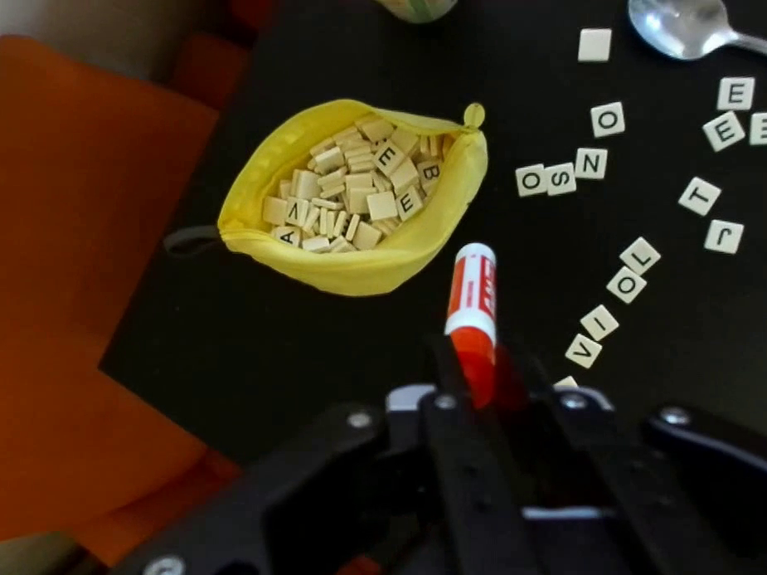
Q1. how wide would u say the yellow pouch at 359,272 is
a: 16.3cm b: 31.4cm
A1. a

